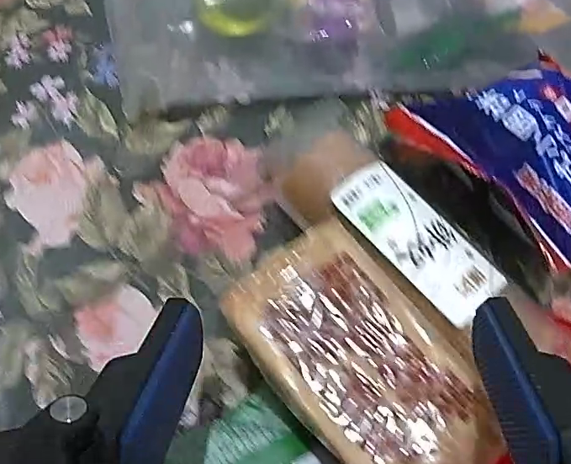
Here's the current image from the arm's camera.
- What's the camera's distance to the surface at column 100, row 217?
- It's about 19.6 cm away.
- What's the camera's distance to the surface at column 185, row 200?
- It's about 20.2 cm away.
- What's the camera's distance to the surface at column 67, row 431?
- It's about 7.1 cm away.
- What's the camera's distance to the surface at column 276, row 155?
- It's about 21.3 cm away.
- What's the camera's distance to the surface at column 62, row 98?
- It's about 21.8 cm away.
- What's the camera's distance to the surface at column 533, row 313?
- It's about 14.7 cm away.
